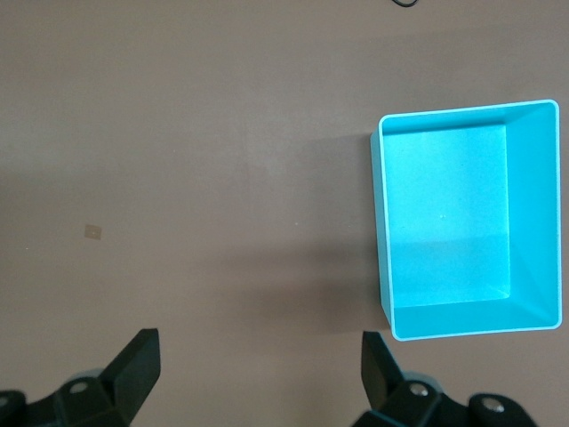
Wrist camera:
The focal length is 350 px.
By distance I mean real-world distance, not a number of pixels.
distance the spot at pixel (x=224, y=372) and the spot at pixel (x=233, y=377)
about 1.9 centimeters

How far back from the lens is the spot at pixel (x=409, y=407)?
about 9.7 centimeters

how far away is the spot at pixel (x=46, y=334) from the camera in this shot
about 61.0 centimeters

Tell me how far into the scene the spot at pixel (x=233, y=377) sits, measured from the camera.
about 60.9 centimeters

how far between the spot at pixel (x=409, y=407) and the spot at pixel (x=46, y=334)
about 71.1 centimeters

